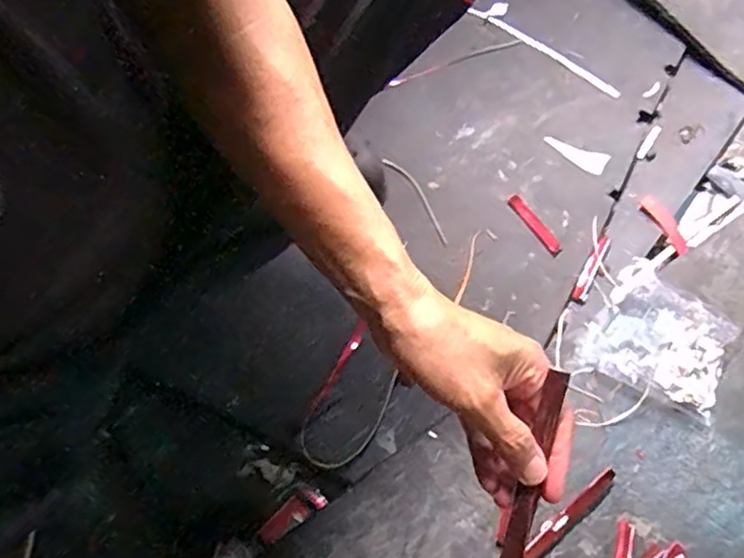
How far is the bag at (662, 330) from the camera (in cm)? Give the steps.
Edges: (567, 326), (718, 385)
Real size ≈ 16.4 cm
Size in the image = sqrt((718 - 567)^2 + (385 - 326)^2) = 162 px
Focal length ≈ 640 px
Depth = focal length * real size / size in the image = 640 * 16.4 / 162 = 64.8 cm
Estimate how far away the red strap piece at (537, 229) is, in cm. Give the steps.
Edges: (510, 196), (559, 253)
Real size ≈ 8.3 cm
Size in the image = sqrt((559 - 510)^2 + (253 - 196)^2) = 75 px
Depth = focal length * real size / size in the image = 640 * 8.3 / 75 = 70.8 cm
